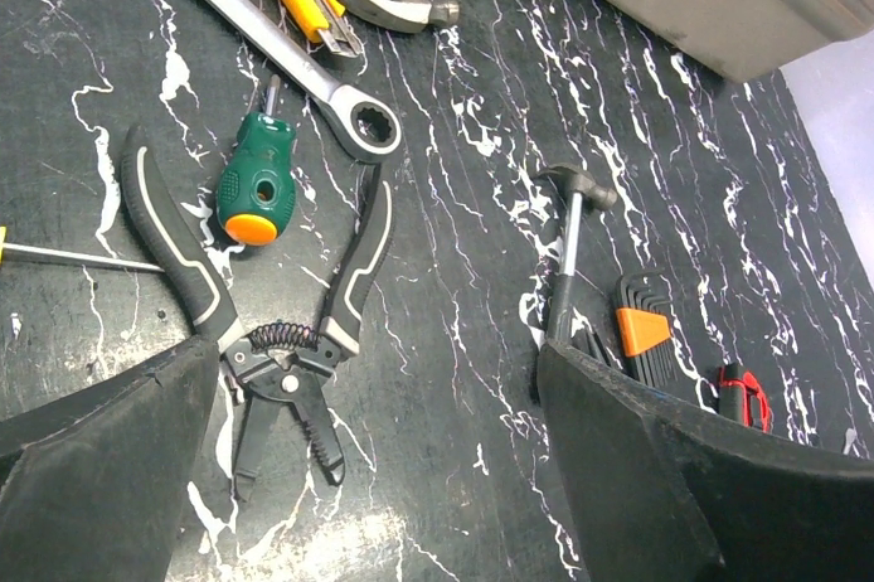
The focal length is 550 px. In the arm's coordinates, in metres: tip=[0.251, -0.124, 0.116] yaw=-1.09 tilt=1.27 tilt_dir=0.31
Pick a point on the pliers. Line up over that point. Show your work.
Pliers: at (277, 386)
Where the gripper would land: (261, 396)
Gap right in the image ≈ 0.007 m
Gap up in the image ≈ 0.004 m
Image right, in the arm's axes = (cos(yaw), sin(yaw)) = (cos(-1.09), sin(-1.09)) = (0.462, -0.887)
Image up, in the arm's axes = (-sin(yaw), cos(yaw)) = (0.887, 0.462)
Move = gap right × image right + gap up × image up = 0.007 × (0.462, -0.887) + 0.004 × (0.887, 0.462) = (0.007, -0.004) m
Goal = tip + move = (0.251, -0.124) + (0.007, -0.004) = (0.258, -0.128) m
Distance to move = √(0.007² + (-0.004)²) = 0.008 m
Lined up to begin with (within 0.02 m)? 0.008 < 0.02, so yes
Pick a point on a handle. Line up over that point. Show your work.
Handle: at (169, 241)
Where the gripper would land: (261, 396)
Gap right in the image ≈ -0.046 m
Gap up in the image ≈ 0.058 m
Image right, in the arm's axes = (cos(yaw), sin(yaw)) = (cos(-1.09), sin(-1.09)) = (0.462, -0.887)
Image up, in the arm's axes = (-sin(yaw), cos(yaw)) = (0.887, 0.462)
Move = gap right × image right + gap up × image up = -0.046 × (0.462, -0.887) + 0.058 × (0.887, 0.462) = (0.030, 0.068) m
Goal = tip + move = (0.251, -0.124) + (0.030, 0.068) = (0.281, -0.056) m
Distance to move = √(0.030² + 0.068²) = 0.074 m
Lined up to begin with (within 0.02 m)? 0.074 ≥ 0.02, so no
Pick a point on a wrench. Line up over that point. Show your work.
Wrench: at (362, 121)
Where the gripper would land: (261, 396)
Gap right in the image ≈ 0.046 m
Gap up in the image ≈ 0.158 m
Image right, in the arm's axes = (cos(yaw), sin(yaw)) = (cos(-1.09), sin(-1.09)) = (0.462, -0.887)
Image up, in the arm's axes = (-sin(yaw), cos(yaw)) = (0.887, 0.462)
Move = gap right × image right + gap up × image up = 0.046 × (0.462, -0.887) + 0.158 × (0.887, 0.462) = (0.161, 0.032) m
Goal = tip + move = (0.251, -0.124) + (0.161, 0.032) = (0.412, -0.092) m
Distance to move = √(0.161² + 0.032²) = 0.164 m
Lined up to begin with (within 0.02 m)? 0.164 ≥ 0.02, so no
